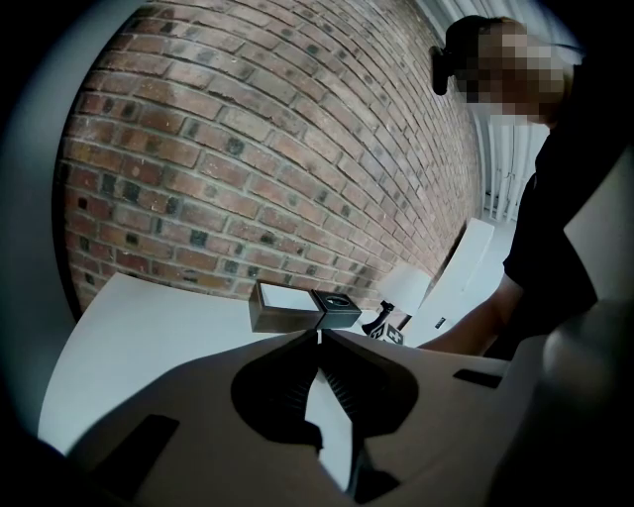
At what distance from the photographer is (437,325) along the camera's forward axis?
45.35 inches

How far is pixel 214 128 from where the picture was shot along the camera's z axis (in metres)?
0.233

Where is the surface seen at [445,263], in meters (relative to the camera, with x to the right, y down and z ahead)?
(1.453, 0.118, 1.387)

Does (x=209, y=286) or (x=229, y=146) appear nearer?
(x=229, y=146)

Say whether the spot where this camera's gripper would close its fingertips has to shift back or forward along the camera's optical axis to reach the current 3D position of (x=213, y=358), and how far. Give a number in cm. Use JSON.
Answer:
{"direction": "back", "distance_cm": 5.5}

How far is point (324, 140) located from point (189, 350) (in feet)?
1.984

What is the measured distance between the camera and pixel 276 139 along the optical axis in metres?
0.305

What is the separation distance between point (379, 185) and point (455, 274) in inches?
54.33

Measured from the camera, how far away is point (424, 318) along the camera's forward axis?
1.268 meters

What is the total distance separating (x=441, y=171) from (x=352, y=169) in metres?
0.684

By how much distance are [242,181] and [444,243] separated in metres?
1.531

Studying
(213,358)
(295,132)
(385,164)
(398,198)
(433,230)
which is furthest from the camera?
(433,230)

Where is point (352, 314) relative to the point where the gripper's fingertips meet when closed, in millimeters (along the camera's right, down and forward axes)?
(131, 186, 445)

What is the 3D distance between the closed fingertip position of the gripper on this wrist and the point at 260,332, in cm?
35.3

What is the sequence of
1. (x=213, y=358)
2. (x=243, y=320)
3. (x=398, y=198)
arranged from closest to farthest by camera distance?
(x=213, y=358), (x=243, y=320), (x=398, y=198)

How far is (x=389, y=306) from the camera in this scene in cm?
61.3

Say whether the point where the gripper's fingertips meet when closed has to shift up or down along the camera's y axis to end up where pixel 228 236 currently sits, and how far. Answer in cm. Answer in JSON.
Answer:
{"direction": "up", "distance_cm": 9.9}

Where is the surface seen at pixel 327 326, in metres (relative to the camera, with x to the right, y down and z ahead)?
(0.038, 0.265, 0.510)

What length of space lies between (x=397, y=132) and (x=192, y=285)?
0.869m

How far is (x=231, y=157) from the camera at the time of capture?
28.2 centimetres

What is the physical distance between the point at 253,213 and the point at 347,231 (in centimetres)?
32.3

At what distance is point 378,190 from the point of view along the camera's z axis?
51.3 centimetres

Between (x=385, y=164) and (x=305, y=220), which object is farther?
(x=385, y=164)

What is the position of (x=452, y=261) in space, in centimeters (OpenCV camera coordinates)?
(136.2, 8.5, 120.3)

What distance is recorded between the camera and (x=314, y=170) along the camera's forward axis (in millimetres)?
383

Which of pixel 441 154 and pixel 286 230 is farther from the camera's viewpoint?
pixel 441 154

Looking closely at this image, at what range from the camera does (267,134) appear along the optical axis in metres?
0.291
